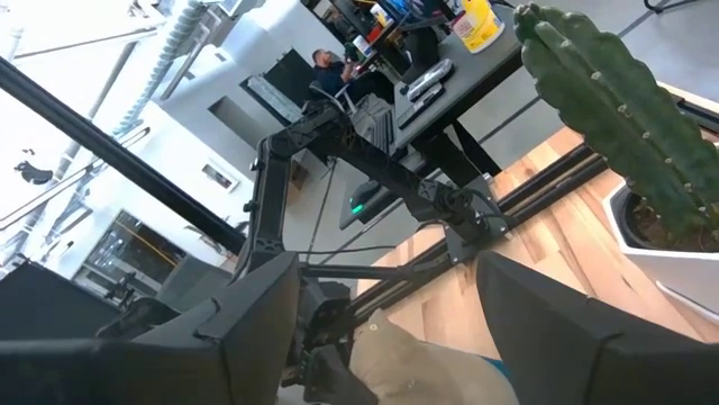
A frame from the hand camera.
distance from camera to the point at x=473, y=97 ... 0.92m
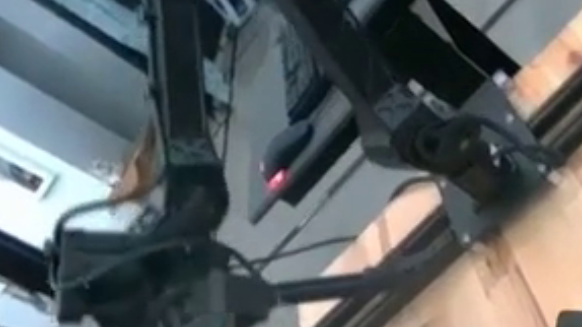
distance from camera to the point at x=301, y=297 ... 0.73m
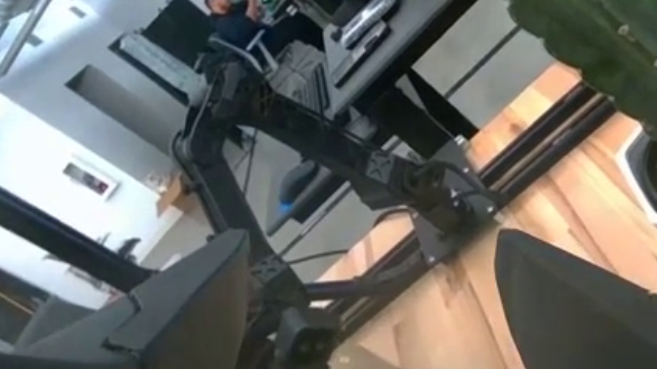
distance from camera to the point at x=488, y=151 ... 0.78m
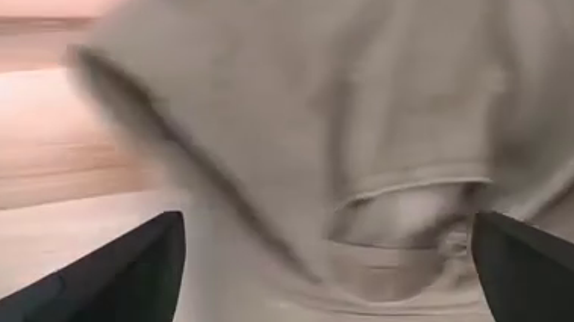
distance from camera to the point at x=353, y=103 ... 0.19m
